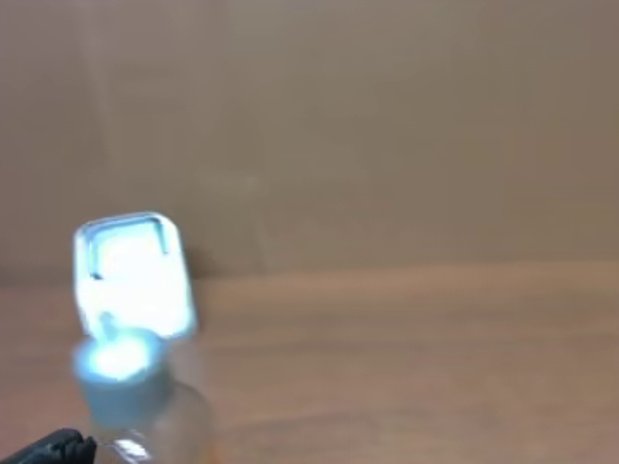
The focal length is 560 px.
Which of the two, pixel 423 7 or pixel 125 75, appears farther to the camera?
pixel 125 75

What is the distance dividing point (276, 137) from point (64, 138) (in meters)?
0.23

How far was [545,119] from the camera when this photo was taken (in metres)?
0.55

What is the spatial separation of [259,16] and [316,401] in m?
0.37

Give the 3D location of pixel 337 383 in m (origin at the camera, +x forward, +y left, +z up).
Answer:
(0.440, -0.023, -0.120)

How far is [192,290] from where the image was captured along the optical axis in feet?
2.11

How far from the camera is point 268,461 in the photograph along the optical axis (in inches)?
14.57

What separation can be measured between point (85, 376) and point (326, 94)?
0.43 m

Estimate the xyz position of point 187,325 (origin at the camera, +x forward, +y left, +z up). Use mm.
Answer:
(542, 113, -88)

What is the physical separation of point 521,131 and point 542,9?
11.7cm

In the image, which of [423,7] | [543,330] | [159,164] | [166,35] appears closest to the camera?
[543,330]

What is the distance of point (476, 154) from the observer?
573 millimetres

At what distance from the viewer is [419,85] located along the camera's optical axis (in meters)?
0.56

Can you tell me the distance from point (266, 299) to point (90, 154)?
249 millimetres

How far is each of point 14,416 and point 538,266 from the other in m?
0.51

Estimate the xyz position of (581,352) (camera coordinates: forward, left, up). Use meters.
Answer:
(0.428, -0.223, -0.099)

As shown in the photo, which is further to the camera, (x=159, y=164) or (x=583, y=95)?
(x=159, y=164)

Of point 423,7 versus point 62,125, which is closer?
point 423,7

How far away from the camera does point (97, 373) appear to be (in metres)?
0.20

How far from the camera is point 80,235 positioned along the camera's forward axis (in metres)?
0.58

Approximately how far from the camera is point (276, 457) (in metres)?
0.37

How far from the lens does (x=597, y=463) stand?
0.32 metres

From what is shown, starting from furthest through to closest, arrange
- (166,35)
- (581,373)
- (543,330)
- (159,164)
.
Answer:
(159,164) > (166,35) > (543,330) > (581,373)
